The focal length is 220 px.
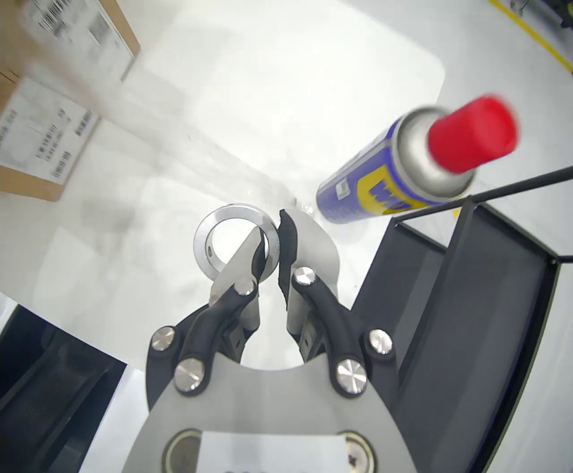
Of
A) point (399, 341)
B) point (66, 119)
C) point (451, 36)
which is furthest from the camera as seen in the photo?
point (451, 36)

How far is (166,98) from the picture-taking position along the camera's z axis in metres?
0.28

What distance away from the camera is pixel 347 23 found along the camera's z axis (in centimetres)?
31.5

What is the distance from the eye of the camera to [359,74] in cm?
30.7

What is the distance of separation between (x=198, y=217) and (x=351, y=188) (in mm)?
184

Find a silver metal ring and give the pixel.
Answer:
(207,244)

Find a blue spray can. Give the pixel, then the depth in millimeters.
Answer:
(372, 178), 154 millimeters

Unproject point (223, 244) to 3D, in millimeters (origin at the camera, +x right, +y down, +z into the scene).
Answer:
(-67, 23, 266)

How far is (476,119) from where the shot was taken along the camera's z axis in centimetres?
9.5

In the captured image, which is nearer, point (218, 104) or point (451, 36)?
point (218, 104)

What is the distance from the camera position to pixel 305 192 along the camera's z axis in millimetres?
280

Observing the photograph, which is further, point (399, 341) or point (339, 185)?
point (399, 341)

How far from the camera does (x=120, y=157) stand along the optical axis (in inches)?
10.39

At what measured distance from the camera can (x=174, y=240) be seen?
26.2 centimetres

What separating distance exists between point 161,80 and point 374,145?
29.0cm

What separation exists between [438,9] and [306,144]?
1.70m

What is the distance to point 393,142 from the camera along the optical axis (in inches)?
5.05

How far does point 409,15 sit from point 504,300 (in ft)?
4.89

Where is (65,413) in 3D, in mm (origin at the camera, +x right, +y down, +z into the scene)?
(-502, 446, 443)
